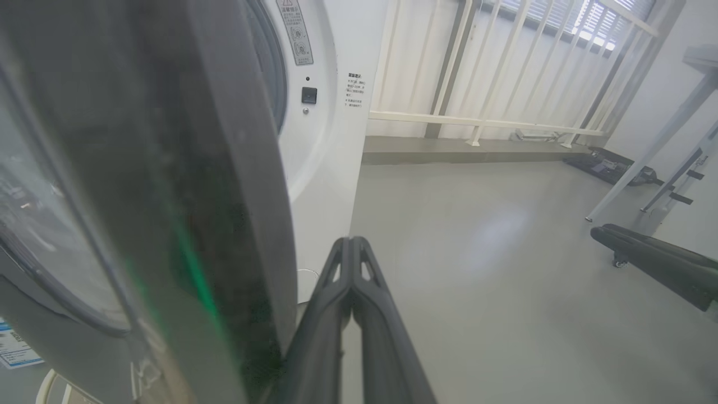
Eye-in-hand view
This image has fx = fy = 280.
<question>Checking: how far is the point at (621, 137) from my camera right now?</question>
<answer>~185 cm.</answer>
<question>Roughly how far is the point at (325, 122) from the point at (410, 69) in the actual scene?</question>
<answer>~109 cm.</answer>
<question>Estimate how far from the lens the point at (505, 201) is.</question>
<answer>~122 cm.</answer>
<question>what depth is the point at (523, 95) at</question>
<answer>~152 cm.</answer>
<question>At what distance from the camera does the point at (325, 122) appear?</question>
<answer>~42 cm.</answer>
